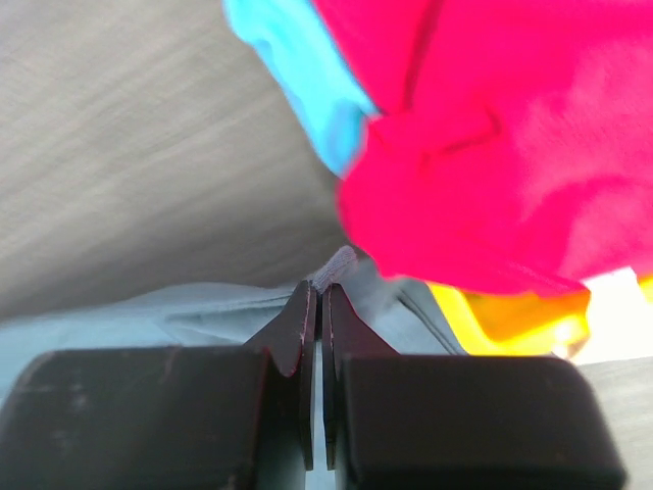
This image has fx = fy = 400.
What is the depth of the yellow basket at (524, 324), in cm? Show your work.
True span ≈ 5.9 cm
Opposite edges: (447, 319), (587, 325)
Apparent span = √((587 - 447)² + (325 - 319)²) = 140 px
Distance = focal length × true span / apparent span = 400 × 5.9 / 140 = 16.9 cm
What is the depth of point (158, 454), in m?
0.030
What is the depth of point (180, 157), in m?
0.257
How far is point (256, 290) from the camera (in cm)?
26.4
